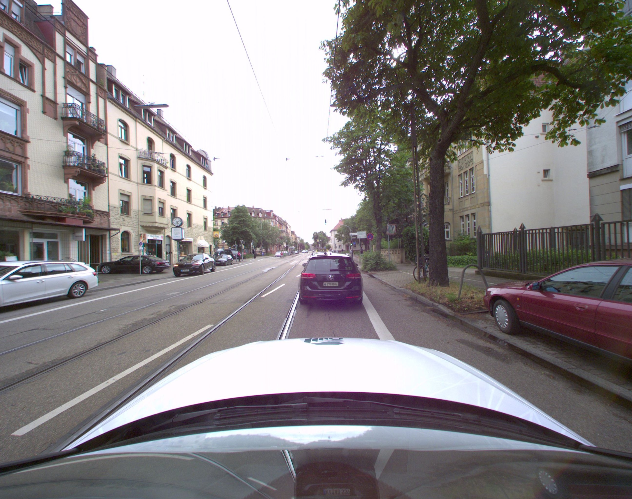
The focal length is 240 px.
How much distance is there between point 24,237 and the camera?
17.2 meters

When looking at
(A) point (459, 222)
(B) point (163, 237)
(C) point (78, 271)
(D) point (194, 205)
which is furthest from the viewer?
(D) point (194, 205)

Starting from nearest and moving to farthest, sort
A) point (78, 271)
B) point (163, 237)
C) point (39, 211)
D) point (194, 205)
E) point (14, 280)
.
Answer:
point (14, 280) → point (78, 271) → point (39, 211) → point (163, 237) → point (194, 205)

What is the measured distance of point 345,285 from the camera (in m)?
5.85

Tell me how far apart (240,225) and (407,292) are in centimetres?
5522

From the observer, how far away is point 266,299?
24.8 ft

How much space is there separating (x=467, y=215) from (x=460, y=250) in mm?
3660

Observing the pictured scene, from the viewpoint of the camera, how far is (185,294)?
350 inches

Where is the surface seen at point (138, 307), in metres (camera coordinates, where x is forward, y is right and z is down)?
(7.04, -5.42, 1.73)

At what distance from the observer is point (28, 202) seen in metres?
14.7

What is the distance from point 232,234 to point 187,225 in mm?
25770

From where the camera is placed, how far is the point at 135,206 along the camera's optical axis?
23.5 m

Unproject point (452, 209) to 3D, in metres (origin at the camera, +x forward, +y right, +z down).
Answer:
(24.06, 13.45, -3.86)

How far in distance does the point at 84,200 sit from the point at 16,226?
546cm

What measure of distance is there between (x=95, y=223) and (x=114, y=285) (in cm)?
1021

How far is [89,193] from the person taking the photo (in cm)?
1881

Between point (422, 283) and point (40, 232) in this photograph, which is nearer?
point (422, 283)

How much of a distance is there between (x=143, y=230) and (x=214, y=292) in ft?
69.0

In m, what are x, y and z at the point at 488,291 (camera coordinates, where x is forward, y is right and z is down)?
(4.82, 3.42, 0.87)

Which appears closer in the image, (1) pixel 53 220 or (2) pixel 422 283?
(2) pixel 422 283

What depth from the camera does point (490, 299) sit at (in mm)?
4825

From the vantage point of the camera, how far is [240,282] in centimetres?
1222
